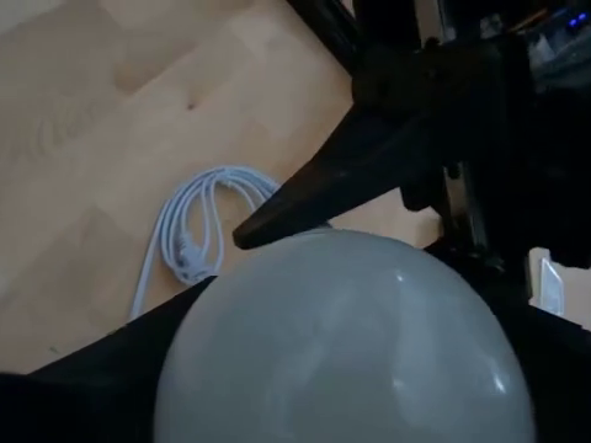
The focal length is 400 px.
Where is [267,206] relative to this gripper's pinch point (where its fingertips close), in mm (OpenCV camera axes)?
(-18, -23, 6)

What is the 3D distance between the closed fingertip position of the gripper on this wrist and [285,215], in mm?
24

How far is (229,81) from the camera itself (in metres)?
0.404

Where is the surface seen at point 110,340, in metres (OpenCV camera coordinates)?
(-0.033, 0.021, 0.070)

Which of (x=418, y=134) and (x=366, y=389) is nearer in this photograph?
(x=366, y=389)

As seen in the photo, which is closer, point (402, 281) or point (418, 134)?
point (402, 281)

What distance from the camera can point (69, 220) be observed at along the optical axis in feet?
0.902

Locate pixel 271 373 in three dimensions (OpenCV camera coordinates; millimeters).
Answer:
(-4, 24, 63)

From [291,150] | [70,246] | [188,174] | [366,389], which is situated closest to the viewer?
[366,389]

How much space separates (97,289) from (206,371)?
0.242 meters

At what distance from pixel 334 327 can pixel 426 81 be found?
83mm

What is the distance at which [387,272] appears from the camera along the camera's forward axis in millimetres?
72

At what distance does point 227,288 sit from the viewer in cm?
7.5

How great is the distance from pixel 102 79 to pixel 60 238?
0.137m

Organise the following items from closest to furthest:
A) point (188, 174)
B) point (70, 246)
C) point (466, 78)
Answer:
point (466, 78), point (70, 246), point (188, 174)

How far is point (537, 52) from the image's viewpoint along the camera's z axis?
0.408 ft

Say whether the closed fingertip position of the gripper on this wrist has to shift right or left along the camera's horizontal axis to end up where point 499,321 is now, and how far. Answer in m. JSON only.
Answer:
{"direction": "right", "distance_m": 0.030}

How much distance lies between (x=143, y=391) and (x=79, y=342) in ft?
0.756

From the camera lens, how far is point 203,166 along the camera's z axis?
35.5 centimetres

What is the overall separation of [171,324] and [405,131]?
8.1 cm

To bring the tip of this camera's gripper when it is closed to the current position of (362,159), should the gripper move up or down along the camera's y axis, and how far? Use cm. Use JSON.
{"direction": "up", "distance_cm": 3.7}

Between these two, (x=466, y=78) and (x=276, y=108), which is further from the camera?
(x=276, y=108)

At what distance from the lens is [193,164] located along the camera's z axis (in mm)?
350

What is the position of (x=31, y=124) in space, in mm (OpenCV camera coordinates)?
(-186, -68, 279)

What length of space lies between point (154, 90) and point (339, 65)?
27.5 cm

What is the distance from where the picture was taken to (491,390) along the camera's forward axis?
65mm

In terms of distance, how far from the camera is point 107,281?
279 mm
